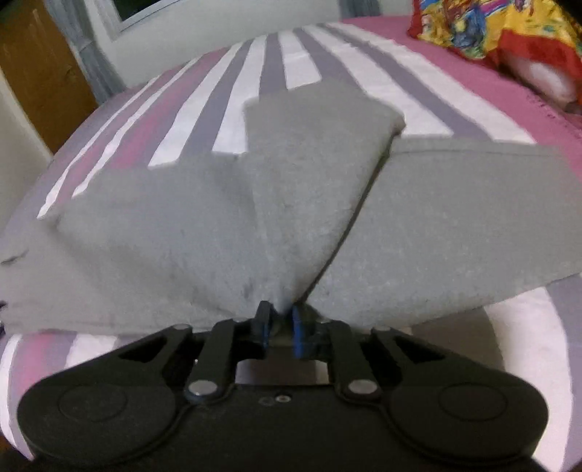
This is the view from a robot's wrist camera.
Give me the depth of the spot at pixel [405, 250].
Approximately 14.0 centimetres.
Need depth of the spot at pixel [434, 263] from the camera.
Approximately 13.2 centimetres.
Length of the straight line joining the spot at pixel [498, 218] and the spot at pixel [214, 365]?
Approximately 19.7 centimetres.
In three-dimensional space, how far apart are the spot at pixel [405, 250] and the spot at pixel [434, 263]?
Approximately 1.8 centimetres.
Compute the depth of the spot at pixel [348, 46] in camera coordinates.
Approximately 45.5 centimetres.
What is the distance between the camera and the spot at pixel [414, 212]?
Approximately 15.3 centimetres.
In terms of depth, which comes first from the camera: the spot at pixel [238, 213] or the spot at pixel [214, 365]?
The spot at pixel [214, 365].
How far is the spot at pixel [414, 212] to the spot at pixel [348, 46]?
Approximately 52.5 centimetres.
